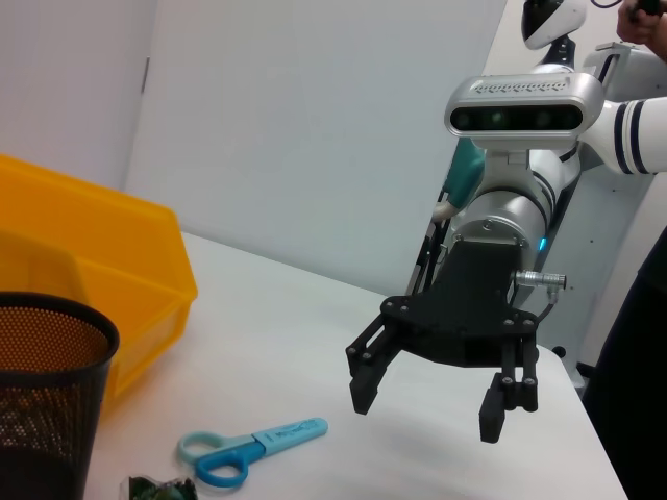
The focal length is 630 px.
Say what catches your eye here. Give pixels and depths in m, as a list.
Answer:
- scissors (250, 448): 0.426 m
- pen holder (48, 386): 0.277 m
- bin (105, 272): 0.501 m

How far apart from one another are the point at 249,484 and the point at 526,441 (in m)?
0.274

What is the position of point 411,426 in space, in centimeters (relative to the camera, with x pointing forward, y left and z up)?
(52.7, -7.0, -14.4)

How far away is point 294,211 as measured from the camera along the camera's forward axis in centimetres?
83.0

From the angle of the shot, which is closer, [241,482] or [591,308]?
[241,482]

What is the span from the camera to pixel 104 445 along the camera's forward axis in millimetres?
400

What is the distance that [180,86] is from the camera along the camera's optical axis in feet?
2.650

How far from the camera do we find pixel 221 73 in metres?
0.798

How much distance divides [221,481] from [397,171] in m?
0.504

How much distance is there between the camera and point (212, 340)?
0.574m

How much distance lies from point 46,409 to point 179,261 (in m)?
0.224

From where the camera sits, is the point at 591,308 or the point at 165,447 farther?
the point at 591,308

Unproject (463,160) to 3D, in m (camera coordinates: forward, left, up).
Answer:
(1.619, -0.348, 0.234)

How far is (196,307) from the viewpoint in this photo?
630mm

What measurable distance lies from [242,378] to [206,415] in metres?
0.066

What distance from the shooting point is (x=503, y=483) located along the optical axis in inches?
19.13

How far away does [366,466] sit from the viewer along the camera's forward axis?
1.498ft

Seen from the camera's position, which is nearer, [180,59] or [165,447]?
[165,447]
